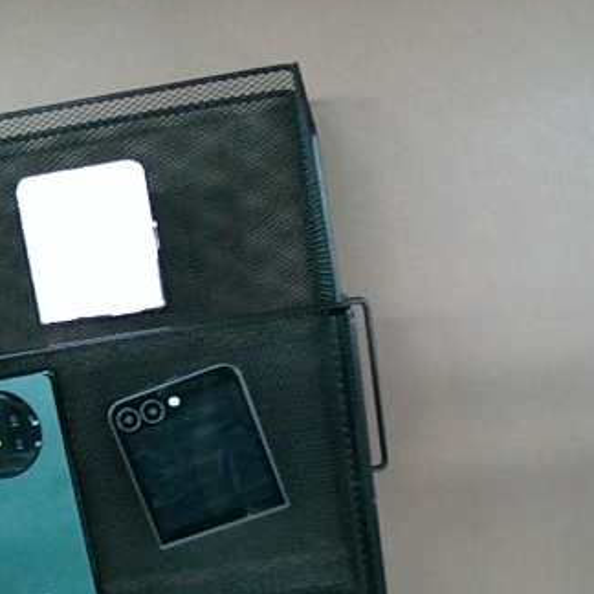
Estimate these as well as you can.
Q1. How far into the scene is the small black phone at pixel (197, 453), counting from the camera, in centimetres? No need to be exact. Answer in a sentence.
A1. The range from the camera to the small black phone at pixel (197, 453) is 36 cm.

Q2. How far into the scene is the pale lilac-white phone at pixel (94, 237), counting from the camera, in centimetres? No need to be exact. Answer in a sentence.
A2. The range from the camera to the pale lilac-white phone at pixel (94, 237) is 40 cm.

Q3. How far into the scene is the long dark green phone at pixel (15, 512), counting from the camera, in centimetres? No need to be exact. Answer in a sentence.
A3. The range from the camera to the long dark green phone at pixel (15, 512) is 38 cm.

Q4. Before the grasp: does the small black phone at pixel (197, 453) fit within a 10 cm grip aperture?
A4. yes

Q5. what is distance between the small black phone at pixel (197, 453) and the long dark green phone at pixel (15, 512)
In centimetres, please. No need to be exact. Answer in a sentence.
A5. The small black phone at pixel (197, 453) and the long dark green phone at pixel (15, 512) are 10 cm apart.

